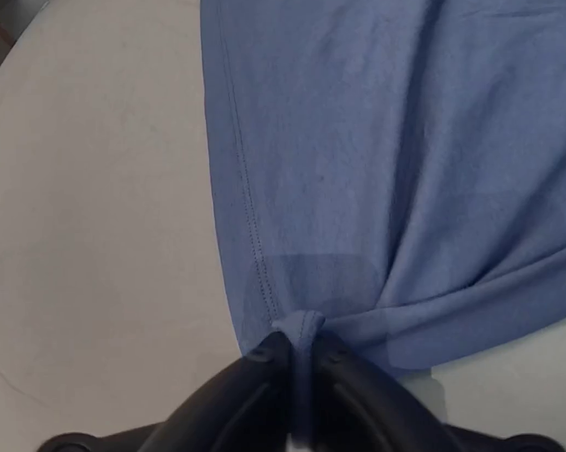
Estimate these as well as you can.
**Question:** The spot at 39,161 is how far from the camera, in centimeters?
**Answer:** 22.4 cm, roughly.

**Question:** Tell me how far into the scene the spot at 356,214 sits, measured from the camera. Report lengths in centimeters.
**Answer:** Its depth is about 12.3 cm.

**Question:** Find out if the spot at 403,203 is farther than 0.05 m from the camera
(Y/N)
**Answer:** Y.

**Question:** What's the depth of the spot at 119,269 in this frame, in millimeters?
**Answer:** Estimated at 152 mm.

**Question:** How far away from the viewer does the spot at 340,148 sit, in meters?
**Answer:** 0.136 m from the camera.

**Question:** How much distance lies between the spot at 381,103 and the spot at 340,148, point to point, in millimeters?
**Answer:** Just about 31 mm.

